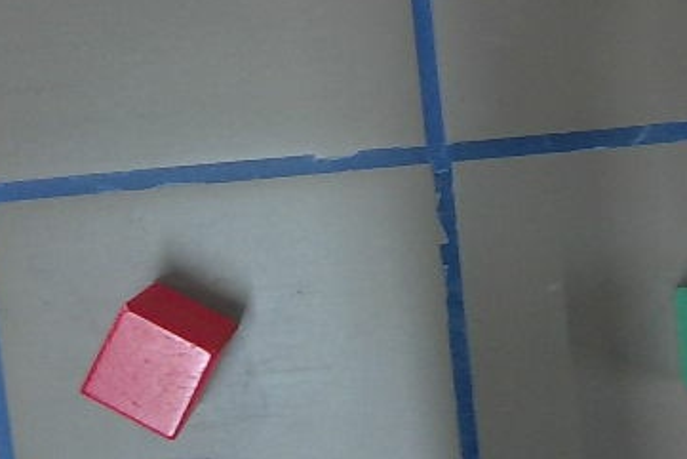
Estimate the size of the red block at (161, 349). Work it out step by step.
True span ≈ 5.9 cm
Opposite edges: (127, 415), (188, 299)
Span in the image = √((188 - 127)² + (415 - 299)²) = 131 px
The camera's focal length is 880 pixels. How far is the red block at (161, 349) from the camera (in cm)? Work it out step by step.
Depth = focal length × true span / span in the image = 880 × 5.9 / 131 = 39.6 cm
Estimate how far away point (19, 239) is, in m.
0.427
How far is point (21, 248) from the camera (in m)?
0.427
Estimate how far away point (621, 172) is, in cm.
42.6
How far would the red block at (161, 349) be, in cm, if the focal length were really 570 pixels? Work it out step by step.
Depth = focal length × true span / span in the image = 570 × 5.9 / 131 = 25.7 cm
